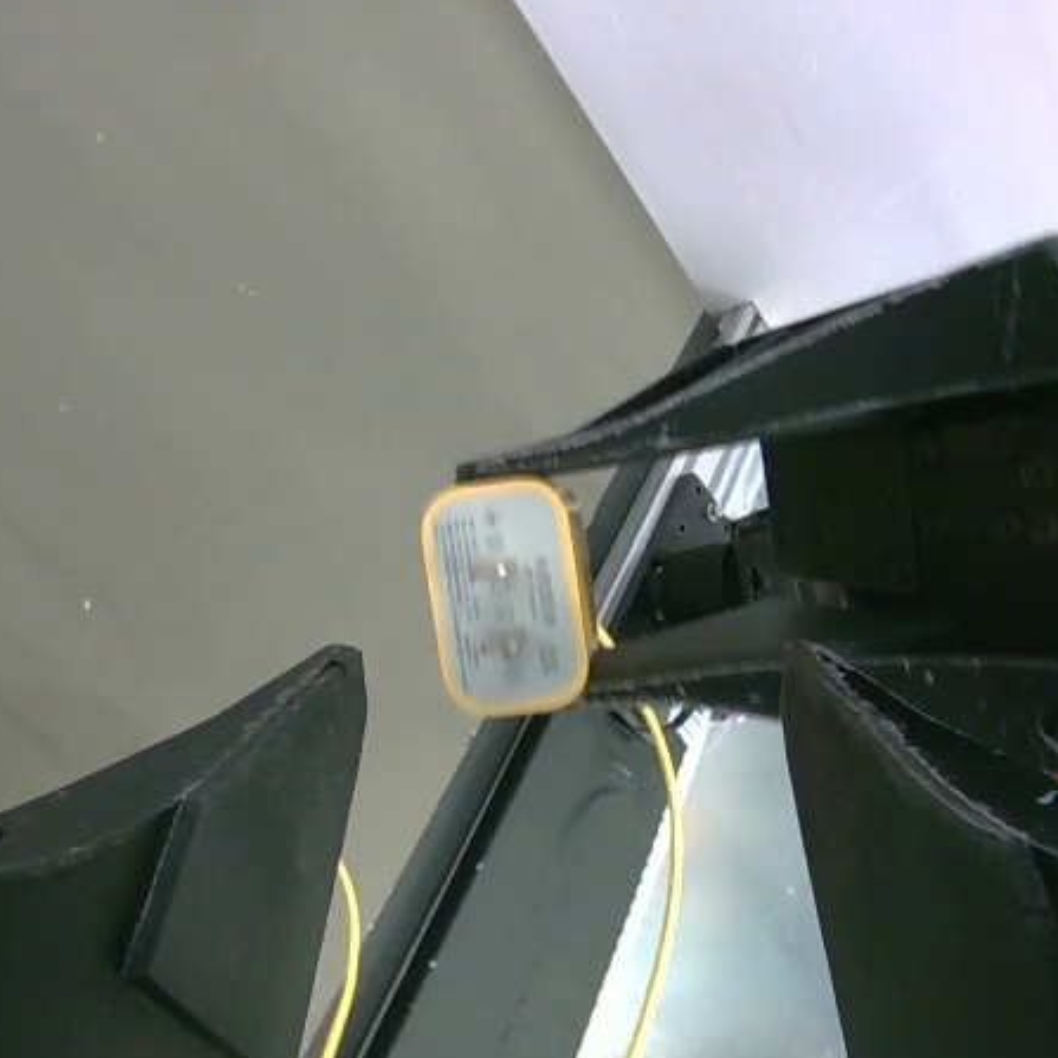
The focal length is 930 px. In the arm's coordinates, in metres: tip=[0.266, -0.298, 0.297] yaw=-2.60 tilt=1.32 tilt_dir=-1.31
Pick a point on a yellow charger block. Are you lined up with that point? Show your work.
Yellow charger block: pixel (507, 545)
Where the gripper would land if lowered straight down: (30, 770)
Offset right in the picture ≈ 0.001 m
Offset up in the picture ≈ 0.024 m
Picture right, in the arm's axes = (cos(yaw), sin(yaw)) = (cos(-2.60), sin(-2.60)) = (-0.857, -0.516)
Picture up, in the arm's axes = (-sin(yaw), cos(yaw)) = (0.516, -0.857)
Move = offset right × picture right + offset up × picture up = 0.001 × (-0.857, -0.516) + 0.024 × (0.516, -0.857) = (0.012, -0.021) m
Goal = tip + move = (0.266, -0.298) + (0.012, -0.021) = (0.278, -0.319) m
Length of the move = √(0.012² + (-0.021)²) = 0.024 m
Lined up (within 0.02 m)? 0.024 ≥ 0.02, so no
